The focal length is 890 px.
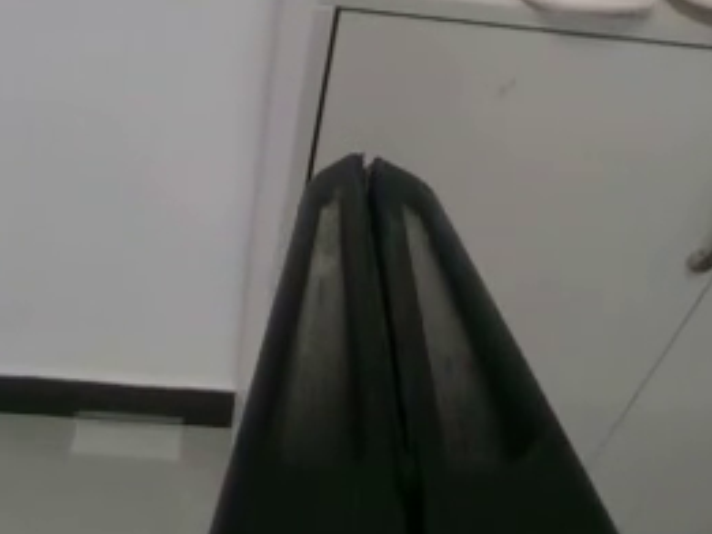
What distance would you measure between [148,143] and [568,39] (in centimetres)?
51.4

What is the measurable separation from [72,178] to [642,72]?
1.974 feet

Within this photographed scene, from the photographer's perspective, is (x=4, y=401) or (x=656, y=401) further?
(x=4, y=401)

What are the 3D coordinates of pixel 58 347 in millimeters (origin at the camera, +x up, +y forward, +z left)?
(-97, 1070, 363)

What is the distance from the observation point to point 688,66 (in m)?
0.471

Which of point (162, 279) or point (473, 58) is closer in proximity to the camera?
point (473, 58)

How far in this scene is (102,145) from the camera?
33.73 inches

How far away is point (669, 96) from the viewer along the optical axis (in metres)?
0.485

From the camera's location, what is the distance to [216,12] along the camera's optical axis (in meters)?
0.765

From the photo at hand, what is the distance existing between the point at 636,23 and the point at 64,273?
2.360ft

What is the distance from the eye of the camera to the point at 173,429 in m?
1.183

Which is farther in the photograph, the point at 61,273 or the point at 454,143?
the point at 61,273

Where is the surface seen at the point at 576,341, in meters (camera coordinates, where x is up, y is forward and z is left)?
(-0.051, 0.636, -0.152)

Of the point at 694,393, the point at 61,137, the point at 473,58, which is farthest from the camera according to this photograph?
the point at 61,137

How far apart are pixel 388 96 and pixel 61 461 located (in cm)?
83.7

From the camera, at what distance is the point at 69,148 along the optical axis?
0.856 meters

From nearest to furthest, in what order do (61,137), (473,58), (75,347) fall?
1. (473,58)
2. (61,137)
3. (75,347)

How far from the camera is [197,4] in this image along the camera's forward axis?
2.483ft

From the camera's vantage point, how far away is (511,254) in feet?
1.847

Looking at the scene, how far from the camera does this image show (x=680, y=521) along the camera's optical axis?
2.760 ft

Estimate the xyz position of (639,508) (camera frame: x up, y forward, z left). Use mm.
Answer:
(-213, 820, -249)

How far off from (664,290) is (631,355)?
0.229 feet

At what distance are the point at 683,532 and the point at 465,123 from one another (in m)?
0.554
